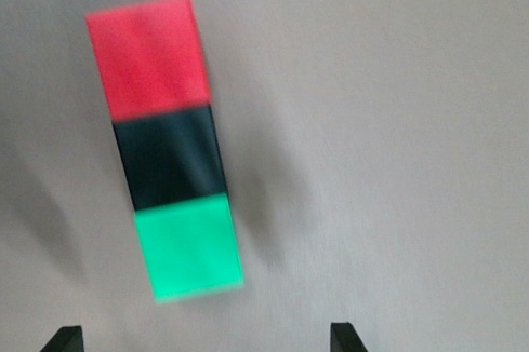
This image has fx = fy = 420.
measured depth of the small bright green cube ... 5.9 in
finger alignment to the small bright green cube ... left: 0.2 in, up: 1.6 in
